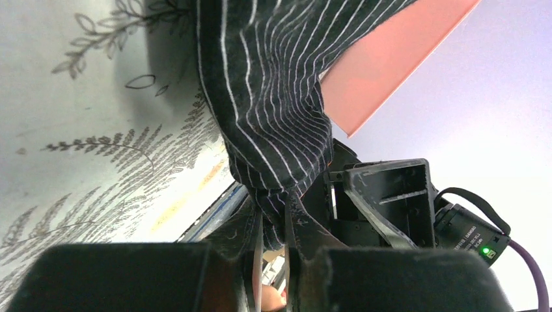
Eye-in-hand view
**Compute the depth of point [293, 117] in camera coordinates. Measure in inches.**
Approx. 5.1 in.

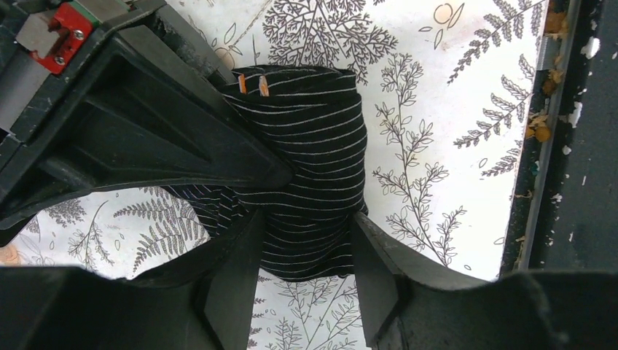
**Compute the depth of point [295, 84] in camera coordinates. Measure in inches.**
Approx. 4.7 in.

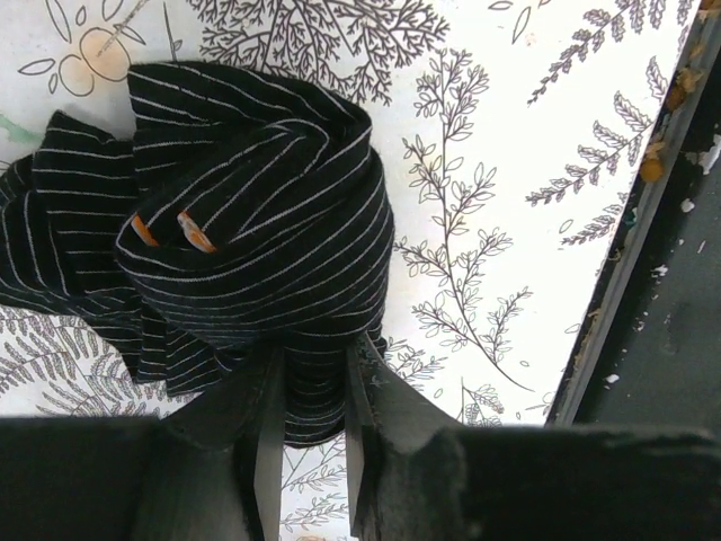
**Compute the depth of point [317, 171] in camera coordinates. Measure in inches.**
Approx. 4.1 in.

